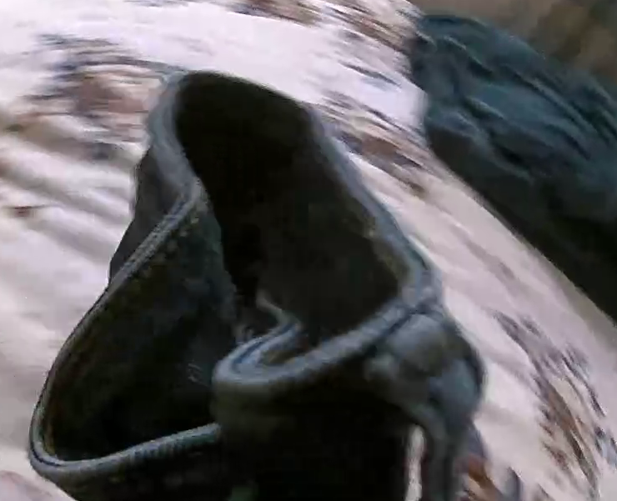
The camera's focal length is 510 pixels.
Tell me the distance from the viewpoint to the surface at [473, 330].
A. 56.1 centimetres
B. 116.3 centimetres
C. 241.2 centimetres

A

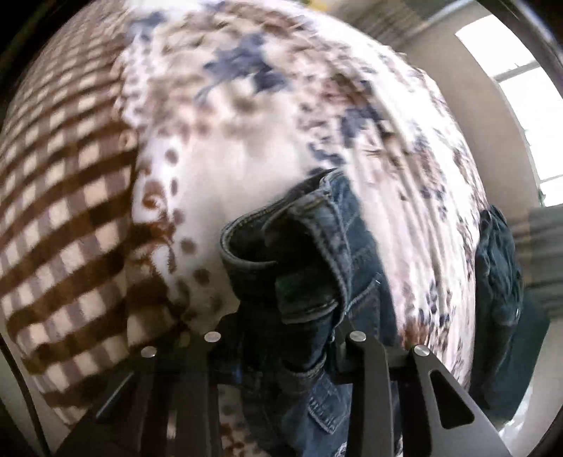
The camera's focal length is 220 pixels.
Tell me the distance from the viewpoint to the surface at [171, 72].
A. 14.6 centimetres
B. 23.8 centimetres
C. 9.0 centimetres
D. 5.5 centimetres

A

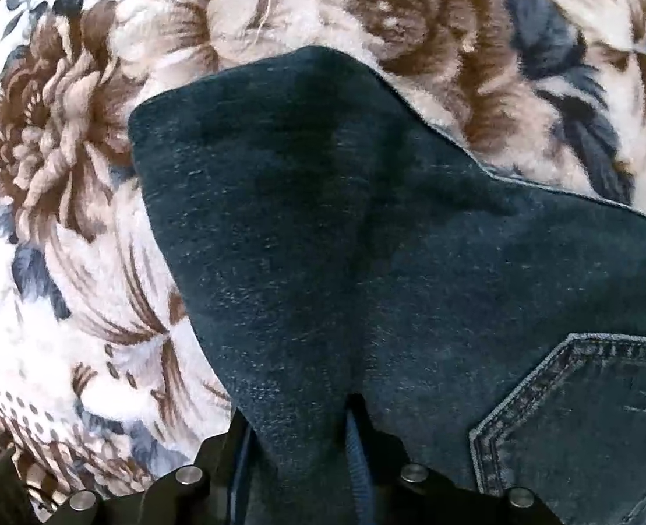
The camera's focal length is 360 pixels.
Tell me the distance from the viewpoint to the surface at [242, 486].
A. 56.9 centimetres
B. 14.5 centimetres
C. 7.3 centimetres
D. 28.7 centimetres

C

